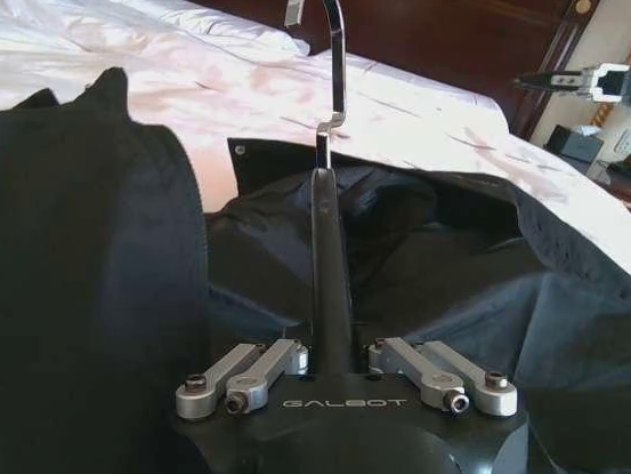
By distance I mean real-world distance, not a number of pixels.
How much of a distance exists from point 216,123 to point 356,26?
1.323 m

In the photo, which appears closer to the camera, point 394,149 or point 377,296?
point 377,296

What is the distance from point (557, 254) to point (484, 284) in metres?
0.174

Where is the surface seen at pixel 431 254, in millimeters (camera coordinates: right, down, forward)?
(96, 14, 375)

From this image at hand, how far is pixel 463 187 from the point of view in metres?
0.455

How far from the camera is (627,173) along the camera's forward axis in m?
1.566

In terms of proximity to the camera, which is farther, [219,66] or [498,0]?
[498,0]

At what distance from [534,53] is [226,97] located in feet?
4.398

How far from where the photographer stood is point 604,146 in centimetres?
165.5

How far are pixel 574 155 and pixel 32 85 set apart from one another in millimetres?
1621

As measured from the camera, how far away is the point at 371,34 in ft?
5.908

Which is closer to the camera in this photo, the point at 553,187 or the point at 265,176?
the point at 265,176

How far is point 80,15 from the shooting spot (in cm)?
103.1

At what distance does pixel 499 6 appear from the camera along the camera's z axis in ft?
5.396

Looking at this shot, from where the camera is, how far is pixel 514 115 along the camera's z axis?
1766 millimetres

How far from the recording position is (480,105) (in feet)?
4.822

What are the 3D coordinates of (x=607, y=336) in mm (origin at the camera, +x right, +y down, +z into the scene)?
(222, 75, 344)
